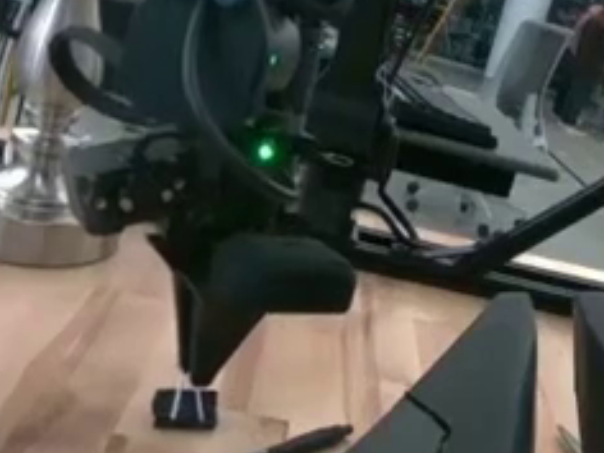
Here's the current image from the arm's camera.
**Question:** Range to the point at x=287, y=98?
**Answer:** 42.9 cm.

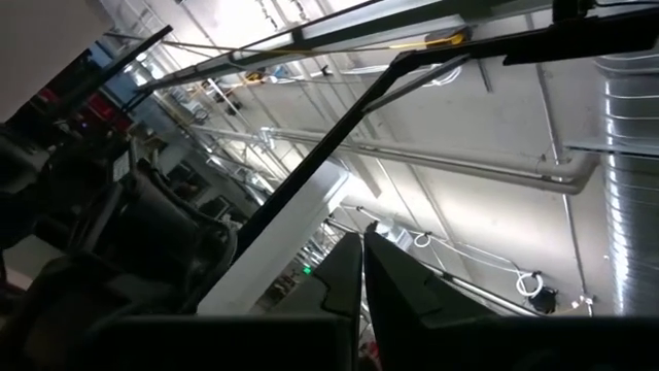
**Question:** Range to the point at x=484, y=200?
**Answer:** 274.3 cm.

